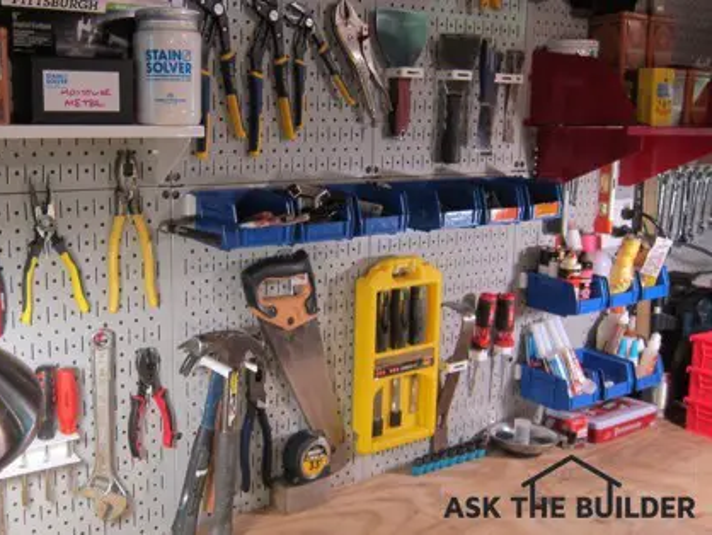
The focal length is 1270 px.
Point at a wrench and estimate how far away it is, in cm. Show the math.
Pixel: (104, 455)
Edges: (103, 329), (106, 520)
Span in pixels = √((106 - 103)² + (520 - 329)²) = 191 px
True span ≈ 30.1 cm
Depth = focal length · true span / span in pixels = 1270 · 30.1 / 191 = 200.1 cm
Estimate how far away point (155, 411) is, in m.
2.060
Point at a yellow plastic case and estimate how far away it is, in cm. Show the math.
Pixel: (396, 358)
Edges: (389, 448), (401, 258)
Span in pixels = √((401 - 389)² + (448 - 258)²) = 190 px
True span ≈ 34.3 cm
Depth = focal length · true span / span in pixels = 1270 · 34.3 / 190 = 229.3 cm
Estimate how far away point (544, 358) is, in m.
2.495
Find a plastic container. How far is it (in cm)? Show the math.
Pixel: (167, 65)
Edges: (166, 7), (171, 125)
Span in pixels = √((171 - 166)² + (125 - 7)²) = 118 px
True span ≈ 16.6 cm
Depth = focal length · true span / span in pixels = 1270 · 16.6 / 118 = 178.7 cm
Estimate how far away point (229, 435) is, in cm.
204.7
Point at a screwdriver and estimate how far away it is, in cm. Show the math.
Pixel: (48, 416)
Edges: (46, 367), (50, 500)
Span in pixels = √((50 - 46)² + (500 - 367)²) = 133 px
True span ≈ 20.1 cm
Depth = focal length · true span / span in pixels = 1270 · 20.1 / 133 = 191.9 cm
